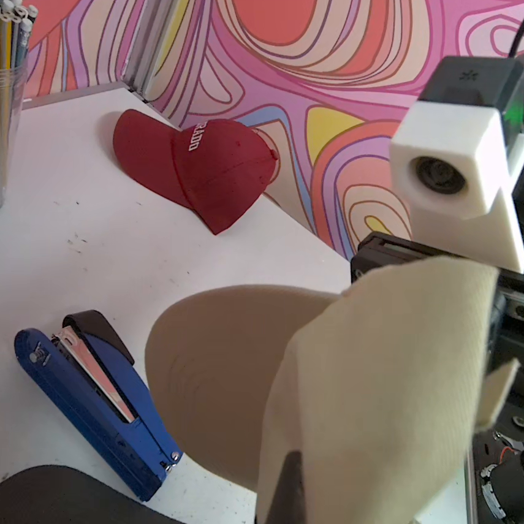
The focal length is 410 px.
What depth does the camera see the blue stapler near column 78, row 364 at?
Answer:
325 mm.
Could you tell me how long the blue stapler near column 78, row 364 is in the real world?
Answer:
134 mm.
